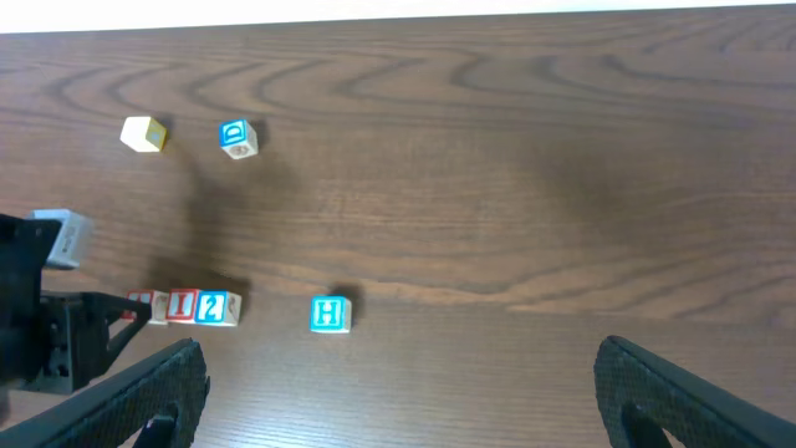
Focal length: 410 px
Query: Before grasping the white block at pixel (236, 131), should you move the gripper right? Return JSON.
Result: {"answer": false}
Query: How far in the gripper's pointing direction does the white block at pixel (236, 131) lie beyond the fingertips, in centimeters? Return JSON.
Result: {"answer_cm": 36.6}
